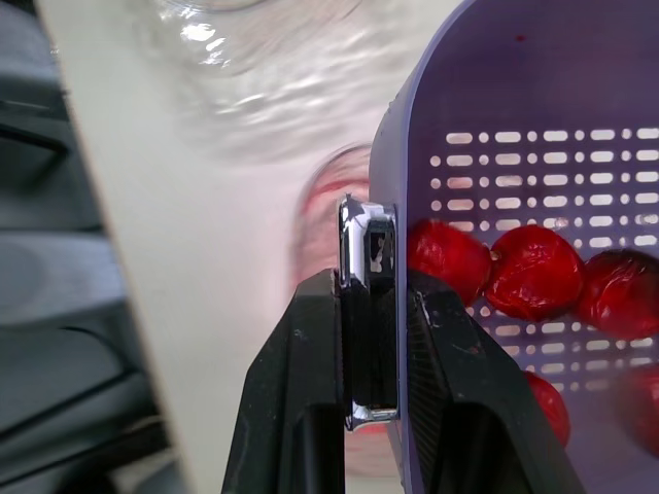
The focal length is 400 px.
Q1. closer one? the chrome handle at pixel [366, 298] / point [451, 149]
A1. The chrome handle at pixel [366, 298].

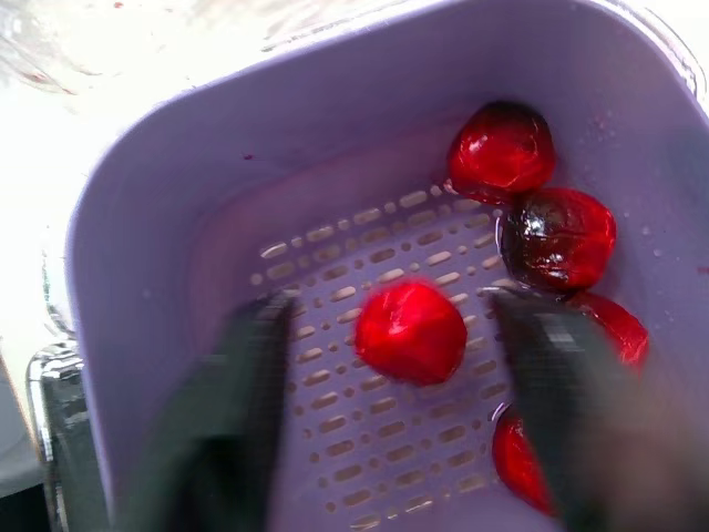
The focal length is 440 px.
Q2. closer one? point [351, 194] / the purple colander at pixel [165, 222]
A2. The purple colander at pixel [165, 222].

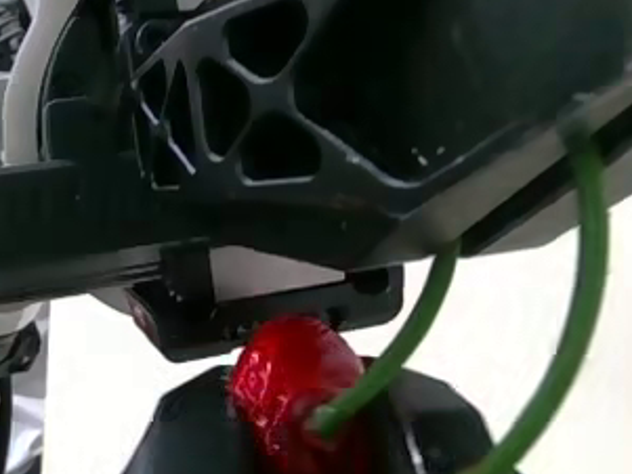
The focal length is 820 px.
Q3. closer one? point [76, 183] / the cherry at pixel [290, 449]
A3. The cherry at pixel [290, 449].

